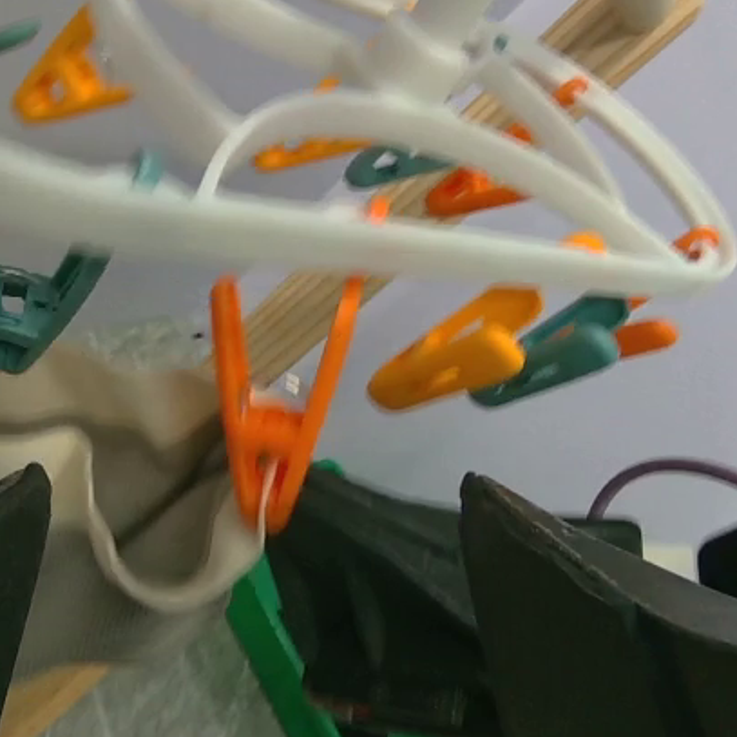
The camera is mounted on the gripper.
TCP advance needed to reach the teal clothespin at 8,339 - 2 cm
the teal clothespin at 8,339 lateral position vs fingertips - Left by 5 cm
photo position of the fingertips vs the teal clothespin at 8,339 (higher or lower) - Lower
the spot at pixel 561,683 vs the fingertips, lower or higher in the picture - Lower
